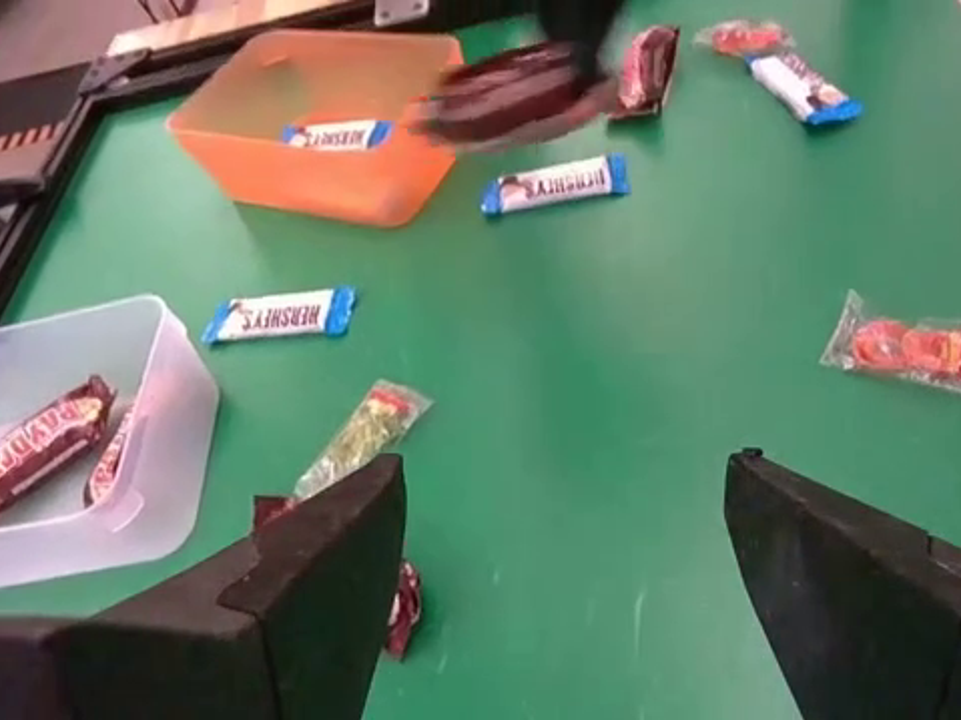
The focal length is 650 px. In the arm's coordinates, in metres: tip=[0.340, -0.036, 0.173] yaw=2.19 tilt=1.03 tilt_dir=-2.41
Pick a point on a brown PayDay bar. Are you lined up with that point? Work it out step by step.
Brown PayDay bar: pixel (3, 472)
Spot straight below the gripper: (623, 701)
Error right in the picture ~ -0.315 m
Error up in the picture ~ 0.118 m
Picture right, in the arm's axes = (cos(yaw), sin(yaw)) = (cos(2.19), sin(2.19)) = (-0.580, 0.814)
Picture up, in the arm's axes = (-sin(yaw), cos(yaw)) = (-0.814, -0.580)
Move = error right * picture right + error up * picture up = -0.315 * (-0.580, 0.814) + 0.118 * (-0.814, -0.580) = (0.087, -0.325) m
Goal = tip + move = (0.340, -0.036) + (0.087, -0.325) = (0.427, -0.361) m
Length of the move = sqrt(0.087**2 + (-0.325)**2) = 0.336 m
Lined up (within 0.02 m)? 0.336 >= 0.02, so no
